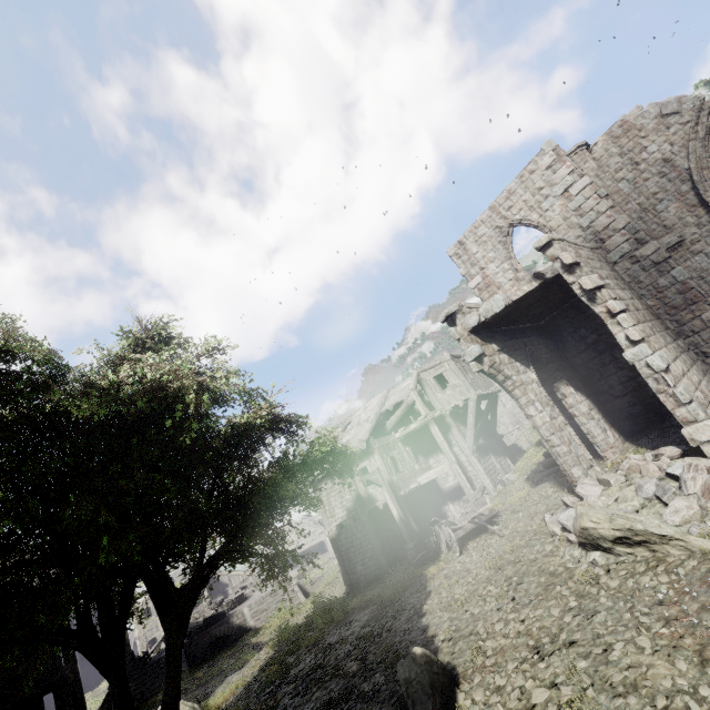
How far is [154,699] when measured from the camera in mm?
19578

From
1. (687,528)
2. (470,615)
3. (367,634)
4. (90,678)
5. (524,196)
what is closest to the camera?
(687,528)

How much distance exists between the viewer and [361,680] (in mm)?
8383

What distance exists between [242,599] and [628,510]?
3200 cm

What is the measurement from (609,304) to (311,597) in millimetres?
26950

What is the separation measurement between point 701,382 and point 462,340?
6453 mm

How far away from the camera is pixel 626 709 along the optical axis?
4.05 metres

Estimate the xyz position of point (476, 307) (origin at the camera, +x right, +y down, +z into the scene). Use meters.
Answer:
(4.27, -1.66, 12.49)

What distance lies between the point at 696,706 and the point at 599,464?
9.90m

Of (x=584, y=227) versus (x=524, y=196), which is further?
(x=524, y=196)

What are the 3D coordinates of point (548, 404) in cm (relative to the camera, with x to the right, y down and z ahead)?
(618, 158, 1134)

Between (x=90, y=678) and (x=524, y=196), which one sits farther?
(x=90, y=678)

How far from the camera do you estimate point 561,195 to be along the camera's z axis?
45.5 feet

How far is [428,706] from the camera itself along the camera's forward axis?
18.2 ft

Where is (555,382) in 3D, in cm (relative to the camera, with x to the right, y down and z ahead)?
(725, 98, 1285)

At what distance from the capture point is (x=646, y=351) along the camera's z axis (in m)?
8.54

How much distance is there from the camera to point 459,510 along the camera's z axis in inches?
813

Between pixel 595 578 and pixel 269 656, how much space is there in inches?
593

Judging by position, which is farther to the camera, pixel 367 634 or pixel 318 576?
pixel 318 576

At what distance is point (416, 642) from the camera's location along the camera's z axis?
8.46 metres

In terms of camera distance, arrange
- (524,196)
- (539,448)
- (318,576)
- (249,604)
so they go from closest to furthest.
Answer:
1. (524,196)
2. (539,448)
3. (249,604)
4. (318,576)

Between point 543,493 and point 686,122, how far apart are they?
43.7 ft

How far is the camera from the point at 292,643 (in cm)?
1512
